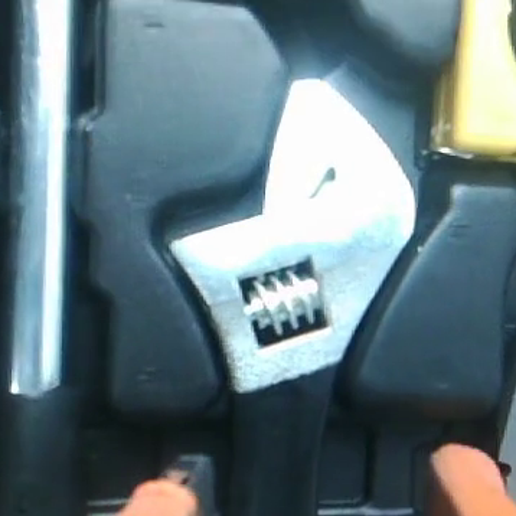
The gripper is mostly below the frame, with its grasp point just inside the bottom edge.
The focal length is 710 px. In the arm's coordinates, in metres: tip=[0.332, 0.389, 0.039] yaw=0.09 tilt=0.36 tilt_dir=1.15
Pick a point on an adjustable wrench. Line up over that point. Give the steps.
Adjustable wrench: at (293, 288)
Spot straight below the gripper: (297, 464)
Offset right in the picture: about -0.003 m
Offset up in the picture: about 0.036 m
Picture right, in the arm's axes = (cos(yaw), sin(yaw)) = (cos(0.09), sin(0.09)) = (0.996, 0.090)
Picture up, in the arm's axes = (-sin(yaw), cos(yaw)) = (-0.090, 0.996)
Move = offset right * picture right + offset up * picture up = -0.003 * (0.996, 0.090) + 0.036 * (-0.090, 0.996) = (-0.006, 0.036) m
Target = tip + move = (0.332, 0.389) + (-0.006, 0.036) = (0.326, 0.425) m
Distance to move = sqrt((-0.006)^2 + 0.036^2) = 0.036 m
Lined up before moving (within 0.02 m)? 0.036 >= 0.02, so no
